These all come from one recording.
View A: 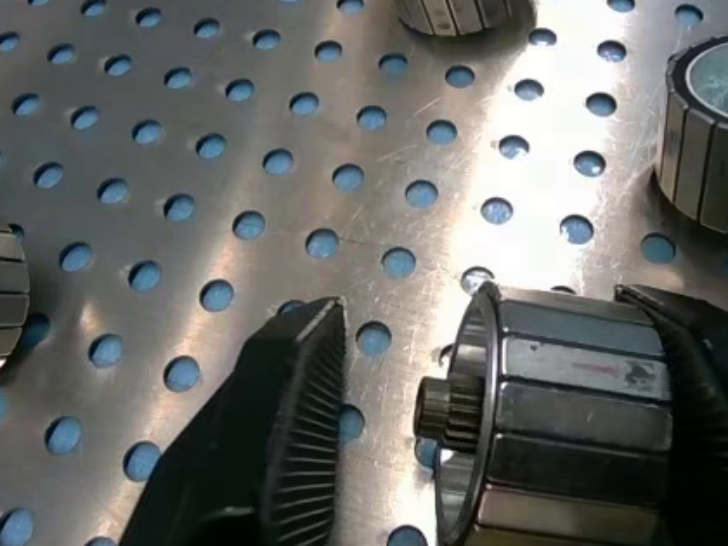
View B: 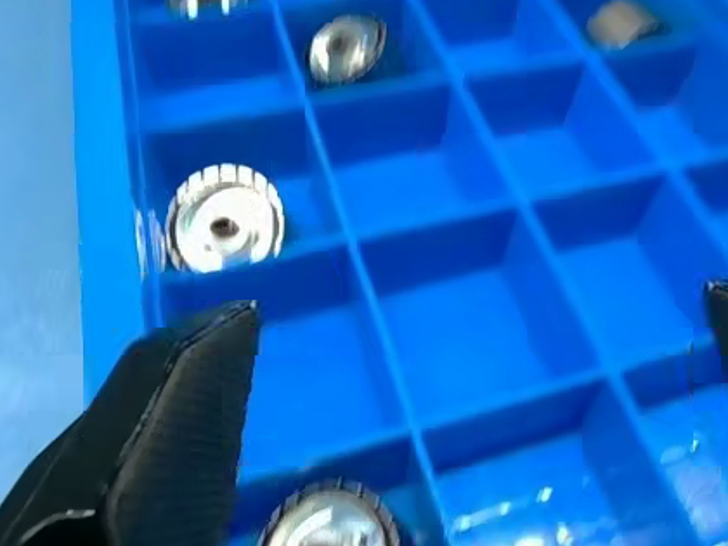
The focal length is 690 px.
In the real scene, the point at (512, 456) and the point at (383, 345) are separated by 2.0 inches, point to point.
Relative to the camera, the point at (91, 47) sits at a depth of 8.0 inches.
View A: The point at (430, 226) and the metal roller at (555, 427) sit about 2.2 inches from each other.
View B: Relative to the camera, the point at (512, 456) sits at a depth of 7.4 inches.
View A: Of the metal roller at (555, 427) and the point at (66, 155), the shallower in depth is the metal roller at (555, 427).
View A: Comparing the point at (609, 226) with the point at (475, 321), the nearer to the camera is the point at (475, 321).
